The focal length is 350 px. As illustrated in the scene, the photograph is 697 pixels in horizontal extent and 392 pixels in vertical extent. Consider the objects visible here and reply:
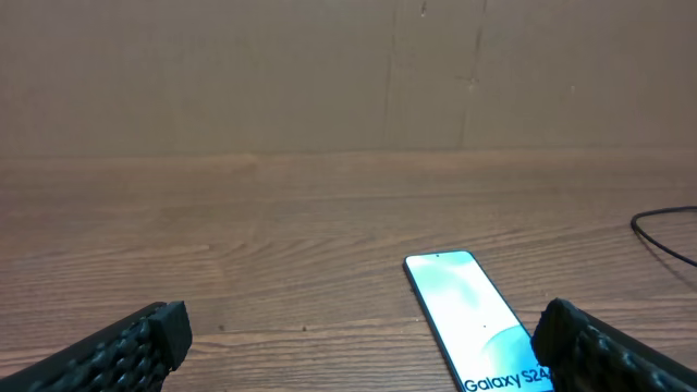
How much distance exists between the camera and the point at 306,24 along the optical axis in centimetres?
51.8

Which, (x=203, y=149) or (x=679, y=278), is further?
(x=203, y=149)

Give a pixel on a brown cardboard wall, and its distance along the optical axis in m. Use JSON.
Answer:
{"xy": [349, 75], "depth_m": 0.561}

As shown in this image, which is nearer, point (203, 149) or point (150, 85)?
point (150, 85)

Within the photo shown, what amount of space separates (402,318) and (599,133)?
2.000ft

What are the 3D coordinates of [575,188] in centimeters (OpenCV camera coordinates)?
(33.9, -1.2, 52.8)

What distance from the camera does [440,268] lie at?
35.2 centimetres

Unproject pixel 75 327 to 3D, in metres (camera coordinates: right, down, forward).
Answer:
(-0.225, 0.107, 0.287)

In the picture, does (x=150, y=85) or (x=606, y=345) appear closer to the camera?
(x=606, y=345)

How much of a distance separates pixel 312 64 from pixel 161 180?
28.2 centimetres

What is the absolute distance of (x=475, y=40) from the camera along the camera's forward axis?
0.56 m

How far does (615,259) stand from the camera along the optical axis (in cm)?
38.5

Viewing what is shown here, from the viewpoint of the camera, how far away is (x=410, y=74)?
57.2cm

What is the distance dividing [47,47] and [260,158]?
1.066ft

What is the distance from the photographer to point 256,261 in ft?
1.19

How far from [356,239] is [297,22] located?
0.34 meters

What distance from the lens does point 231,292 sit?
12.86 inches

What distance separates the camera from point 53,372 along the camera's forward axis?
61mm
